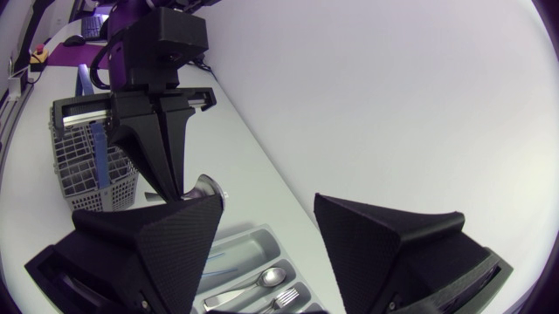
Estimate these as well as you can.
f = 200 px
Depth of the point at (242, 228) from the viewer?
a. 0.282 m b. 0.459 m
b.

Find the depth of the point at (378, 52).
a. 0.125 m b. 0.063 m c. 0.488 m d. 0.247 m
c.

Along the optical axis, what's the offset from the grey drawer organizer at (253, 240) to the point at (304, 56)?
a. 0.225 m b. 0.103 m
a.

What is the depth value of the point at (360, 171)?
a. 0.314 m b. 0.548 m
b.

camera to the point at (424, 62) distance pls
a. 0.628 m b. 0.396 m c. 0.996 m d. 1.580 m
b.

